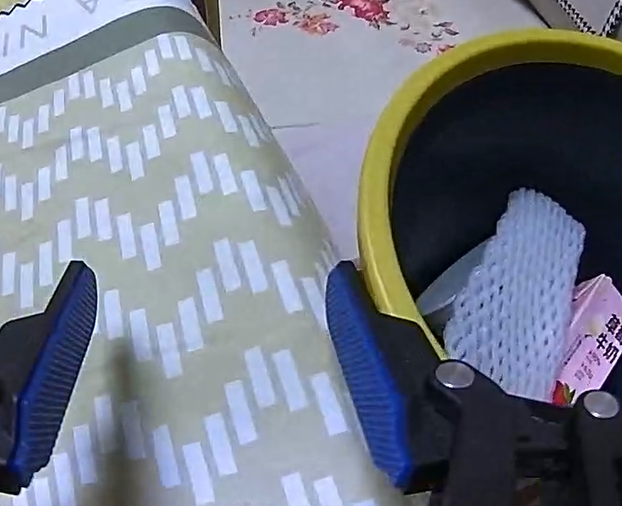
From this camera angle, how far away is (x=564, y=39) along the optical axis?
250mm

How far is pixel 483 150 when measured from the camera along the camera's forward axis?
0.946 ft

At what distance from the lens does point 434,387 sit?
83mm

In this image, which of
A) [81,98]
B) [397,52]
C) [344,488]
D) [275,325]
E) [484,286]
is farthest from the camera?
[397,52]

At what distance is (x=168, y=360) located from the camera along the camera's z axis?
133 mm

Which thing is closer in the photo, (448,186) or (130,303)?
(130,303)

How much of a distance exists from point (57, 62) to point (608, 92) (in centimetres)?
29.7

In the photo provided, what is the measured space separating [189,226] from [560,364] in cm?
23.1

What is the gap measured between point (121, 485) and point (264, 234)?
8.1 centimetres

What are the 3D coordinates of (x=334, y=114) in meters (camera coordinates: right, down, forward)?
(0.044, -0.236, 0.880)

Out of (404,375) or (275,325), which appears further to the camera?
(275,325)

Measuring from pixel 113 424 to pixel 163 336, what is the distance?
2.8cm

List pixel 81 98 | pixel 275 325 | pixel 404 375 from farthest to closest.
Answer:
pixel 81 98 → pixel 275 325 → pixel 404 375

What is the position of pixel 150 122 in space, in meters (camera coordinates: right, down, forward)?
(-0.057, -0.046, 0.175)

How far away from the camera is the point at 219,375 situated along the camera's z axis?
0.131 metres

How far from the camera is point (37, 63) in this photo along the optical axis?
19.9cm

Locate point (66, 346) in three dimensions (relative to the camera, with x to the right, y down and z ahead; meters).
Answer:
(-0.046, 0.020, 0.093)

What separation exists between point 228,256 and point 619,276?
0.942ft

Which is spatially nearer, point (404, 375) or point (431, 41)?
point (404, 375)

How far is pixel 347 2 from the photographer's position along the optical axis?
1.057 m

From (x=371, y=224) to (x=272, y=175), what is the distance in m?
0.052

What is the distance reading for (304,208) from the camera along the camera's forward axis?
0.549 feet

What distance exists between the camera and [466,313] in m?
0.265
